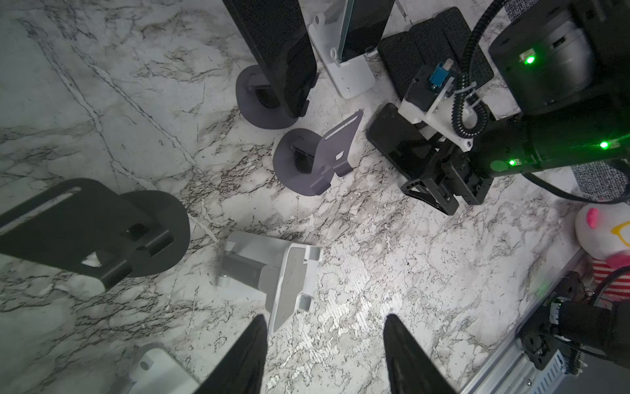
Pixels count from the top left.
The left/right gap between the gripper fingers and the dark phone at (x=366, y=15) measures 2.1 inches right.
Laterally, the white stand at (x=351, y=74) lies away from the gripper tips by 1.8 inches right.
The separation between the fingertips and the purple-grey stand at (x=325, y=149) measures 5.8 inches.
Moving straight along its axis, the tool tip reaches the level of the dark phone at (x=366, y=15) after 10.0 inches.
